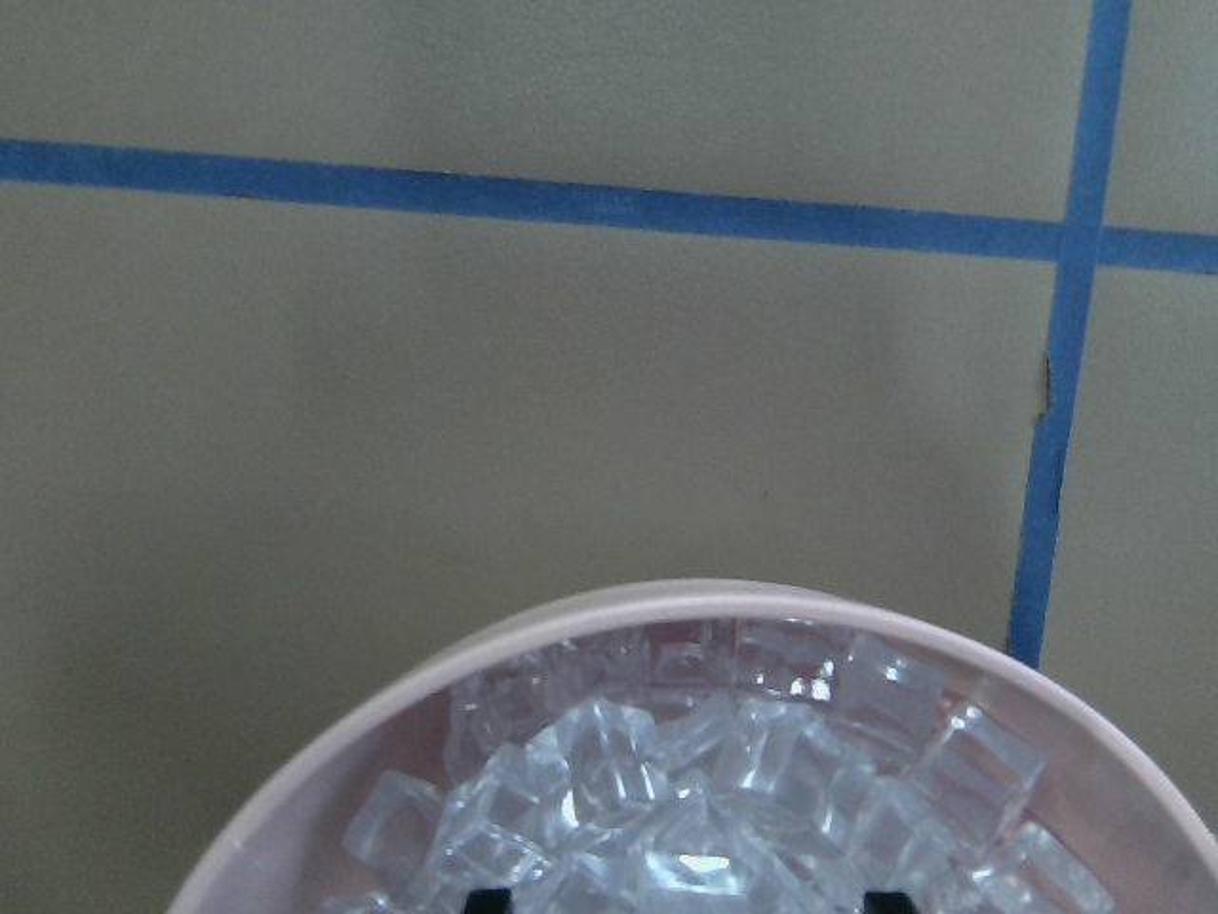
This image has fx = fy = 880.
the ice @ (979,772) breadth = 23 mm.
